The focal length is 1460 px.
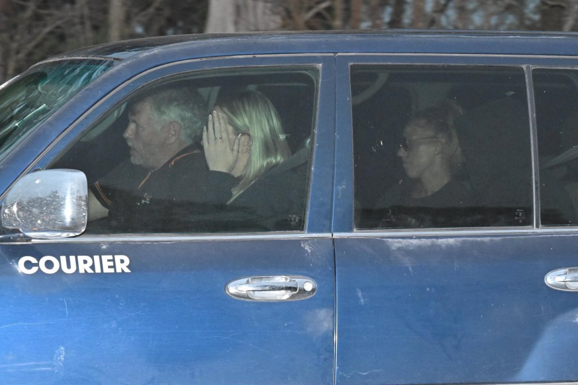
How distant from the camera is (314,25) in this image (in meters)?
13.5

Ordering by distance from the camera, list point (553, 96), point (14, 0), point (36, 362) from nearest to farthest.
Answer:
1. point (36, 362)
2. point (553, 96)
3. point (14, 0)

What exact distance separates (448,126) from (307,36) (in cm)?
62

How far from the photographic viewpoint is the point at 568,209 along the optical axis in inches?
214

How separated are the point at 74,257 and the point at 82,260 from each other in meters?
0.03

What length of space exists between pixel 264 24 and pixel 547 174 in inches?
274

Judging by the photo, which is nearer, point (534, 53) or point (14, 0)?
point (534, 53)

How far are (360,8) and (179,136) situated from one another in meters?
8.23

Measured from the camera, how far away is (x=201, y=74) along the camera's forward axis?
5211mm

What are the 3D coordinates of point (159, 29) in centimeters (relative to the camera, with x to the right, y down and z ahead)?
(-132, -166, 1487)

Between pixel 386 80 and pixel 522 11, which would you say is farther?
pixel 522 11

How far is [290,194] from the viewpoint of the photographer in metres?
5.14

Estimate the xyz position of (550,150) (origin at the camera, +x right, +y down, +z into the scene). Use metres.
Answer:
(0.98, -0.16, 5.47)

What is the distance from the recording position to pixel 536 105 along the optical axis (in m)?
5.48

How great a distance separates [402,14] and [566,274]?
8856mm

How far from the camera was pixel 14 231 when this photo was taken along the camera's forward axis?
4.77 meters

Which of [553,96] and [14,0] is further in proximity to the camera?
[14,0]

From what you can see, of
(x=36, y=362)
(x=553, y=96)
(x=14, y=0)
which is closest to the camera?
(x=36, y=362)

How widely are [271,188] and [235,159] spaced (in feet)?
0.59

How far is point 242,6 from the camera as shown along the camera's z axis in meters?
12.0

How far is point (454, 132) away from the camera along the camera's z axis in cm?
541

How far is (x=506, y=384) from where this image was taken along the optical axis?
16.9ft

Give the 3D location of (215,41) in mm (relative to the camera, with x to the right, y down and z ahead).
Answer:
(-266, -551, 5324)
